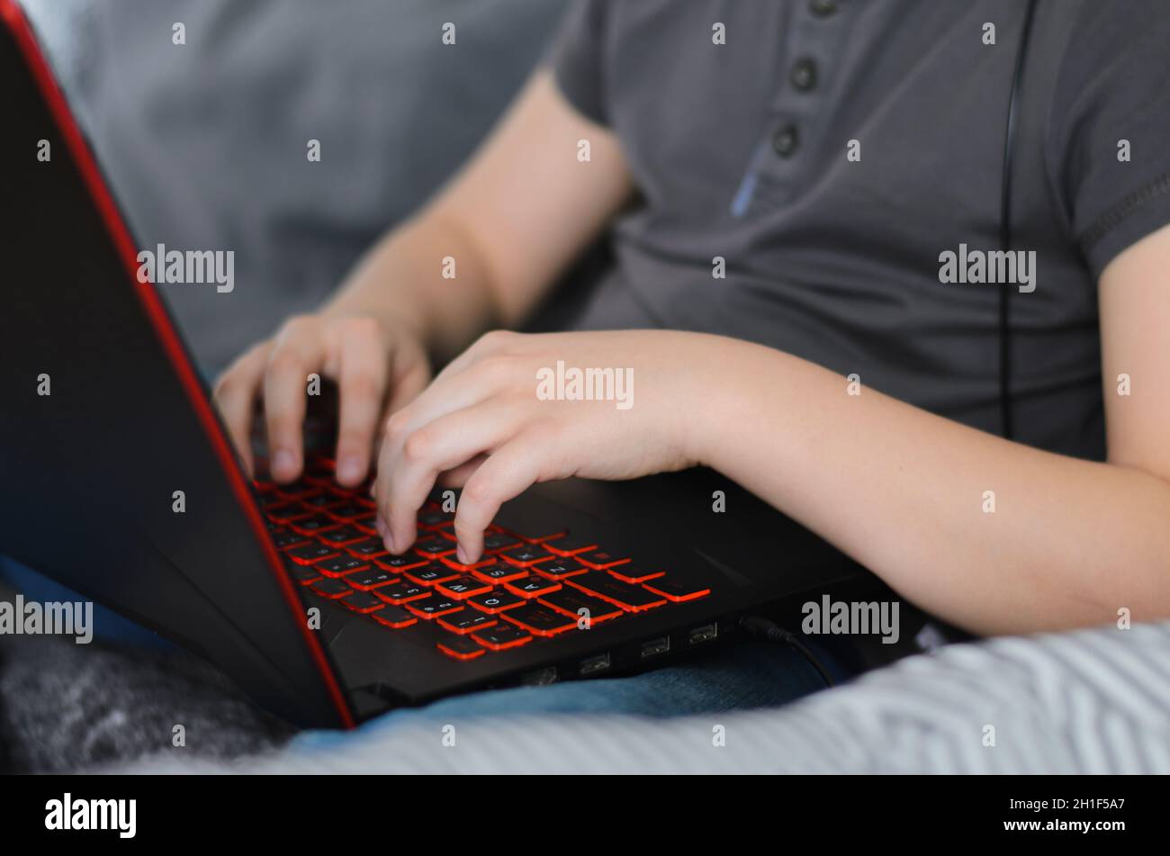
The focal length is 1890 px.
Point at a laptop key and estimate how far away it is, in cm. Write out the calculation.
Pixel: (616, 592)
Endpoints: (569, 578), (661, 605)
Span in the image = √((661 - 569)² + (605 - 578)²) = 96 px
Real span ≈ 3.7 cm
Distance from the camera = focal length · real span / span in the image = 1890 · 3.7 / 96 = 72.8 cm
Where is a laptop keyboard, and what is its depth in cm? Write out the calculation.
Pixel: (454, 589)
Endpoints: (268, 528), (703, 595)
Span in the image = √((703 - 268)² + (595 - 528)²) = 440 px
Real span ≈ 17.4 cm
Distance from the camera = focal length · real span / span in the image = 1890 · 17.4 / 440 = 74.7 cm
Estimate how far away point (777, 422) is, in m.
0.769
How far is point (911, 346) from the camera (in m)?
0.902
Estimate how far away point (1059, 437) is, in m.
0.895
